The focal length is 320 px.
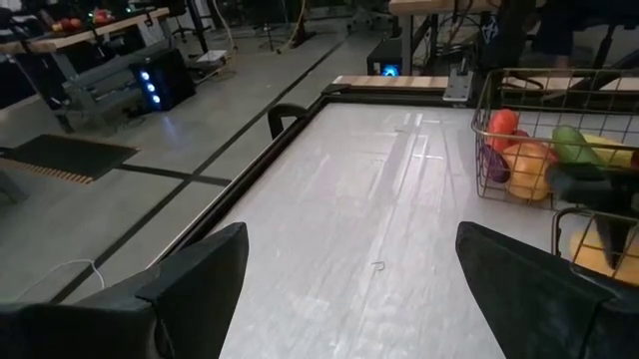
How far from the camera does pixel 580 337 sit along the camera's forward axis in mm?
61

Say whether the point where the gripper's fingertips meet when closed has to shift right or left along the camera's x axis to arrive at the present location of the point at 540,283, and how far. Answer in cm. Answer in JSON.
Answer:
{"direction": "right", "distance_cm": 3.8}

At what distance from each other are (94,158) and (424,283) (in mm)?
2889

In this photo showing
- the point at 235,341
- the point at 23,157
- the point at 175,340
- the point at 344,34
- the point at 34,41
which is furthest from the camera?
the point at 344,34

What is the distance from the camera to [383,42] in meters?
2.436

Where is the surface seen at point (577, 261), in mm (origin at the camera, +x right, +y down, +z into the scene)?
(275, 86, 345)

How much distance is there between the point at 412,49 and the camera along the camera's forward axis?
197.7 cm

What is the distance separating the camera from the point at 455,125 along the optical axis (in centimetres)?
62.4

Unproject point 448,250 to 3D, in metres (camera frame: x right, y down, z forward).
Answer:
(0.154, 0.083, 0.393)

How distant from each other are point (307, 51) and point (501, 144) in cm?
388.6

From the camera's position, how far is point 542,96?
63.6 cm

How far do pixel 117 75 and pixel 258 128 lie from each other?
1.583 m

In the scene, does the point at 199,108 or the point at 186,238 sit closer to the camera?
the point at 186,238

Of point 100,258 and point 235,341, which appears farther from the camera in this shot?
point 100,258

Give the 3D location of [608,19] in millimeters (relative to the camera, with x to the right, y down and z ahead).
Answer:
(1584, -904, 1777)

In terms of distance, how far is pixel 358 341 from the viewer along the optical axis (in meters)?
0.323

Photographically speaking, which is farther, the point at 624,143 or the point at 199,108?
the point at 199,108

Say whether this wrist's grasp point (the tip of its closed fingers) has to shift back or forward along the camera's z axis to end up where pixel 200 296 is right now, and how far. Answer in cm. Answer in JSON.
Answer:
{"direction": "back", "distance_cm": 3.5}

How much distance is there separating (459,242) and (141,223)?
1.983 metres

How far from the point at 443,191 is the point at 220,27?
5469mm

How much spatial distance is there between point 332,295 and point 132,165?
2.430 m

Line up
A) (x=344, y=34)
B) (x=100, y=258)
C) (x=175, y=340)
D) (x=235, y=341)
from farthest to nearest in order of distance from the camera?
(x=344, y=34) → (x=100, y=258) → (x=235, y=341) → (x=175, y=340)

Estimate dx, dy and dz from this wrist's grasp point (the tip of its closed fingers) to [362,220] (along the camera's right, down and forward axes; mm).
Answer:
(47, 35, 347)

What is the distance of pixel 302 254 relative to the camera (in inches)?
16.74

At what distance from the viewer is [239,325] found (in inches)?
14.10

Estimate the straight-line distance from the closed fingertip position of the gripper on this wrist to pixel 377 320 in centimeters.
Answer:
26.5

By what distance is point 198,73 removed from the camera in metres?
3.661
